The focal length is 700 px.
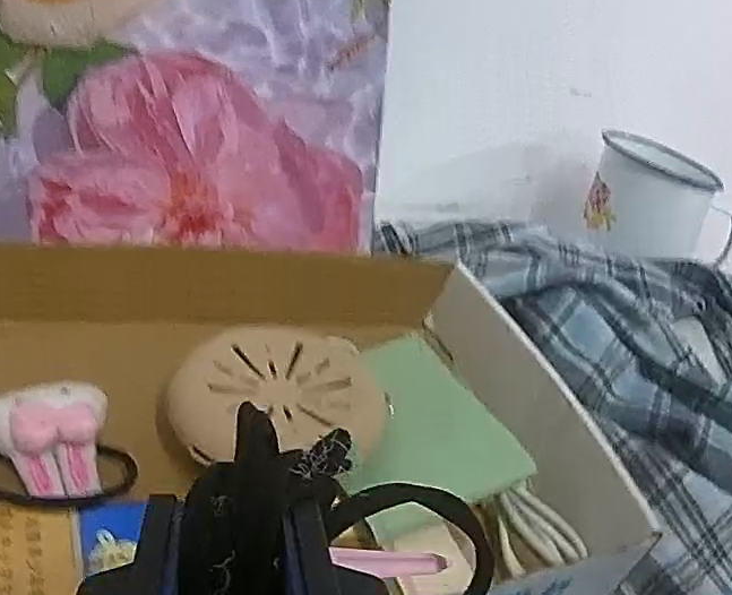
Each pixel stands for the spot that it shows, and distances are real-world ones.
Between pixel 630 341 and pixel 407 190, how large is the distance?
0.243 metres

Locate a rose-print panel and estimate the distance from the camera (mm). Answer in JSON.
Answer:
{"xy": [117, 24], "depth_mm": 312}

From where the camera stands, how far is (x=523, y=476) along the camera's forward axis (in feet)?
0.832

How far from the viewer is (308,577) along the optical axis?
9.5 cm

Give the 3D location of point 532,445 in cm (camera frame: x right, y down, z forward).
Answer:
(7.4, 6.3, 29.3)

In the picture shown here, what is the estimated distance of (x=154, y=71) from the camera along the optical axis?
1.069 ft

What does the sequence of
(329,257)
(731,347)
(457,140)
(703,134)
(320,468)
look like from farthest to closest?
(703,134), (457,140), (731,347), (329,257), (320,468)

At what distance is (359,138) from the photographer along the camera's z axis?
381mm

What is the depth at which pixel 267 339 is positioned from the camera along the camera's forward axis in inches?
10.82

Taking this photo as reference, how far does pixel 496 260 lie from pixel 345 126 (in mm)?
113

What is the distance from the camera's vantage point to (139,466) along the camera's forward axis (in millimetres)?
238

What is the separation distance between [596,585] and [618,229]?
0.339 metres

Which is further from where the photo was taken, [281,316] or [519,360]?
[281,316]

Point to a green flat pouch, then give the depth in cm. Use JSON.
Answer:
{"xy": [441, 439], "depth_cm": 26.6}

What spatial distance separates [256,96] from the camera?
351 mm

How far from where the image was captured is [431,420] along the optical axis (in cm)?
27.4

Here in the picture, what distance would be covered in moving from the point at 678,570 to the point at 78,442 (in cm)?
25.1

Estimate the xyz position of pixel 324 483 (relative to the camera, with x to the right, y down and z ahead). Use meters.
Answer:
(-0.007, 0.034, 0.123)

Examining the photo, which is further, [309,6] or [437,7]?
[437,7]

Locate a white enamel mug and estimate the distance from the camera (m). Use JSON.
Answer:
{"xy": [649, 193], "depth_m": 0.486}

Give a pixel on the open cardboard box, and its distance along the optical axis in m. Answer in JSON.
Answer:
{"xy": [558, 386], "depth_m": 0.286}

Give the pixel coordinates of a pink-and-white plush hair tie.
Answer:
(51, 439)

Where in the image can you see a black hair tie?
[243,534]
